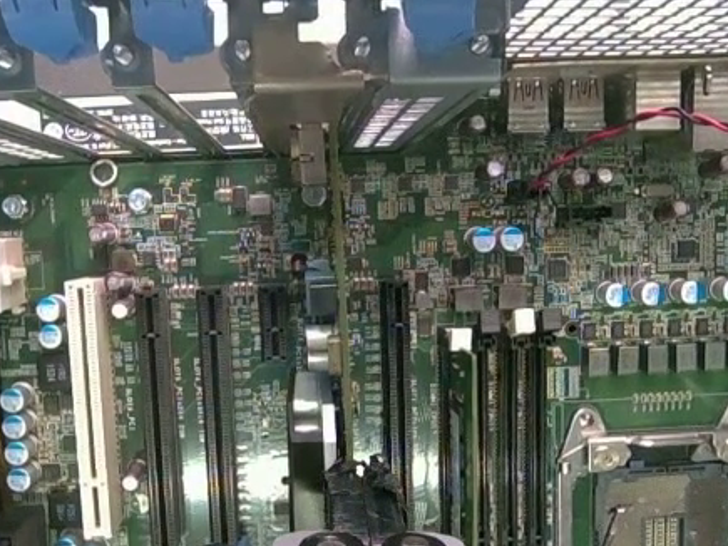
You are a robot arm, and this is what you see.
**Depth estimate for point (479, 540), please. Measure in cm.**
23.2 cm

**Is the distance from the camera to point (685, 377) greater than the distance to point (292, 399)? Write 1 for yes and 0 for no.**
1

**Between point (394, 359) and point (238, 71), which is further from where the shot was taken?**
Point (394, 359)

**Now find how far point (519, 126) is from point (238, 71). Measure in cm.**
12.1 cm

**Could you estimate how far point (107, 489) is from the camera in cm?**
21.1 cm

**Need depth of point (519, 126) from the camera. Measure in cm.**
21.1 cm

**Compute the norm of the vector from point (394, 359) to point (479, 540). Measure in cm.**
7.2 cm

